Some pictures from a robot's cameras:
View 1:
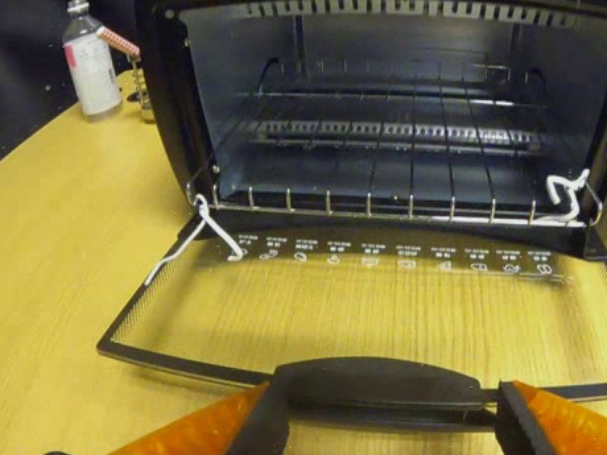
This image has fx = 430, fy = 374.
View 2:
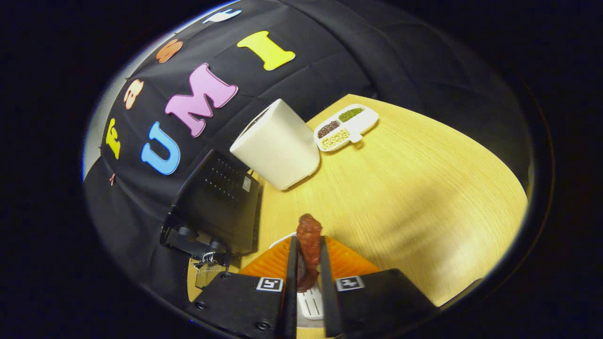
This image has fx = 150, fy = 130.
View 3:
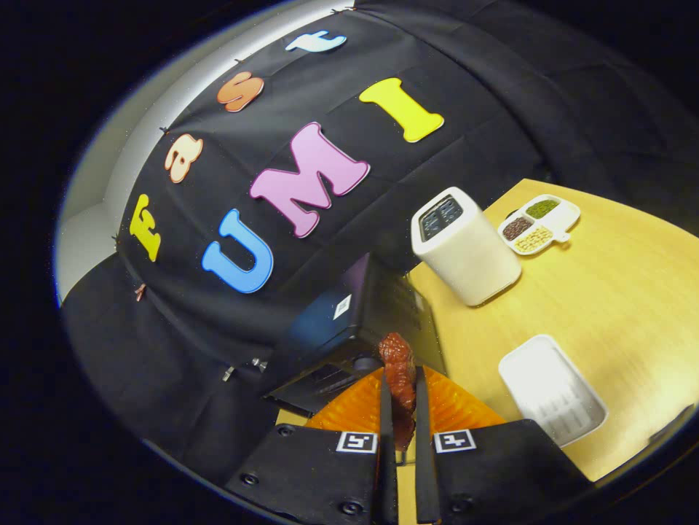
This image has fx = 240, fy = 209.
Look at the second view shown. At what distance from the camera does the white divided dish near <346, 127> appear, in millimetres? 325
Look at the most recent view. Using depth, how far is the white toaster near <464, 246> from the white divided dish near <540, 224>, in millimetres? 203
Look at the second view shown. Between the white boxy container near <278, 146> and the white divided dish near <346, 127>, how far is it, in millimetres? 166
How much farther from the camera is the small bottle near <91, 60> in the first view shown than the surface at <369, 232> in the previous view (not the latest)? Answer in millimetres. 318
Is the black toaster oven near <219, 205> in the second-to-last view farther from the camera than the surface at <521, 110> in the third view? No.
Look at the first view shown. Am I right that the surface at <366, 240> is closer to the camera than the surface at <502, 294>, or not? No.
